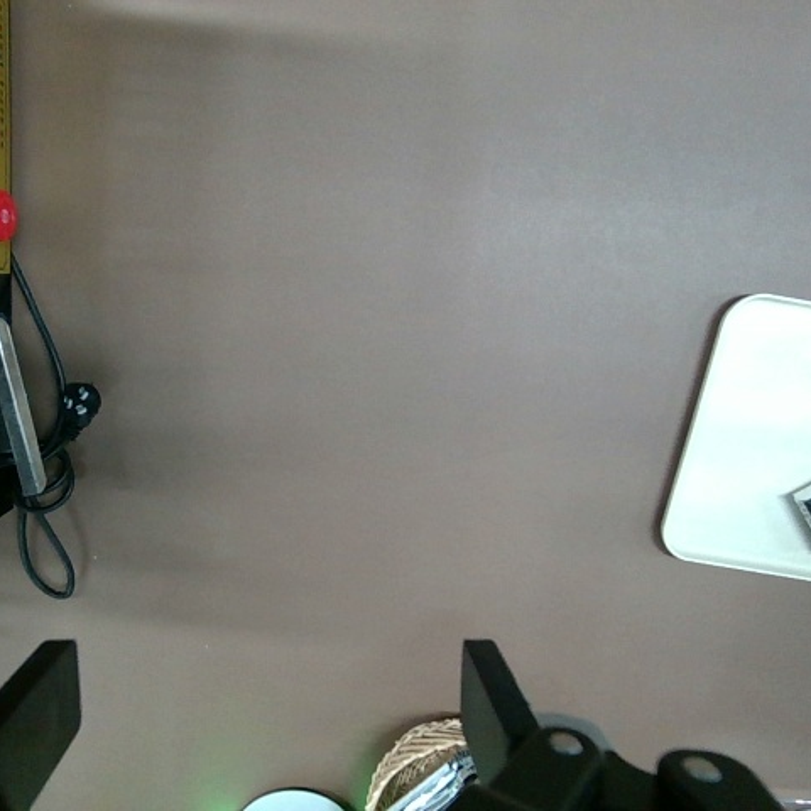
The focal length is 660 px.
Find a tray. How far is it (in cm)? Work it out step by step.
Location: (783, 418)
Edges: (765, 573), (810, 303)
Apparent size = √((810 - 765)² + (573 - 303)²) = 274 px
True size ≈ 25.4 cm
Depth = focal length × true size / apparent size = 660 × 25.4 / 274 = 61.2 cm
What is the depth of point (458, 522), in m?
0.623
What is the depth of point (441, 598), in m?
0.641
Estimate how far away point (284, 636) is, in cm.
65.7
